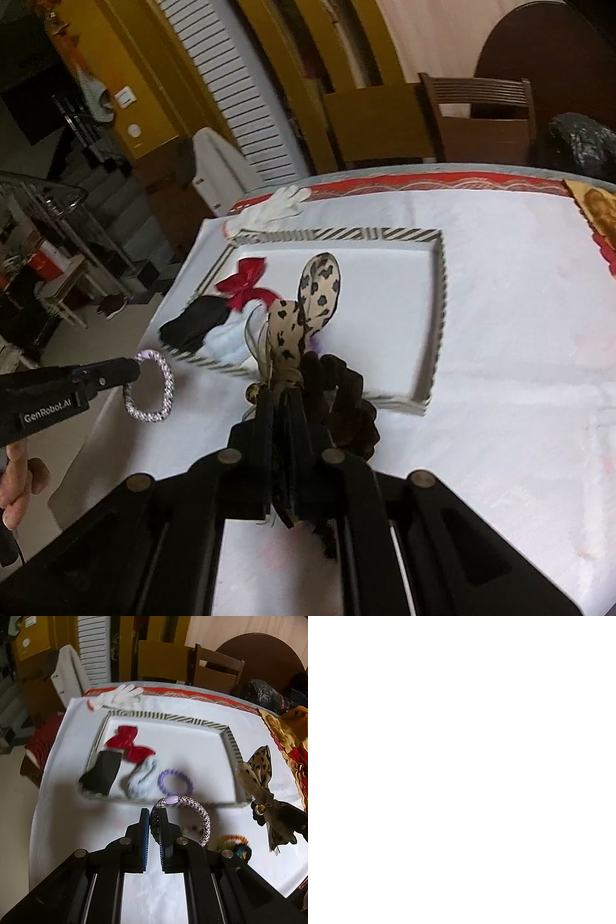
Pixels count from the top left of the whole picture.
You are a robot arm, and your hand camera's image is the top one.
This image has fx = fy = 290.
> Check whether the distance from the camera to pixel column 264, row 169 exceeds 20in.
yep
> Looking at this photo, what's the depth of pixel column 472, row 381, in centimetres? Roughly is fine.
24
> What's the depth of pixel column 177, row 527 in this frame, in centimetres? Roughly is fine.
4
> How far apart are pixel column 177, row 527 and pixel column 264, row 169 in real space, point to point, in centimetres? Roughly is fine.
126
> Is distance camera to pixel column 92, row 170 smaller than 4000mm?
yep
